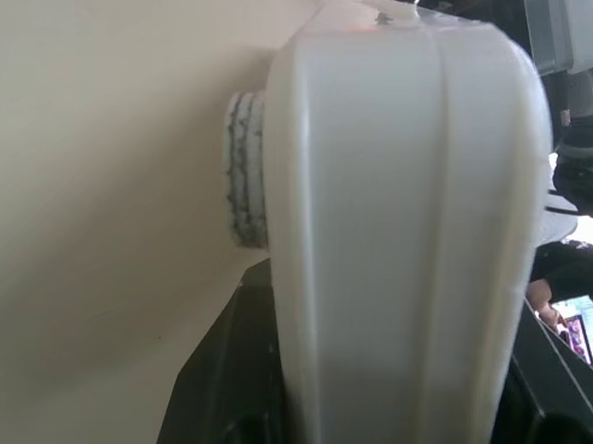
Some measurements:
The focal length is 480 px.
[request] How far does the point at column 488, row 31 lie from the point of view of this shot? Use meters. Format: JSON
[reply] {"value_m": 0.061}
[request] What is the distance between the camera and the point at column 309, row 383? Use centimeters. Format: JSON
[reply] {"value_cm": 5.8}
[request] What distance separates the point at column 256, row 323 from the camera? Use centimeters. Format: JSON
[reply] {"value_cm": 6.8}
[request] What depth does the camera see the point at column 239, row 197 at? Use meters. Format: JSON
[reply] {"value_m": 0.065}
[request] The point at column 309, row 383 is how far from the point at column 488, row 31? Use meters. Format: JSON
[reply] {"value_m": 0.050}
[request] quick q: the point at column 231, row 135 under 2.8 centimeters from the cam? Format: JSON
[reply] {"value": false}
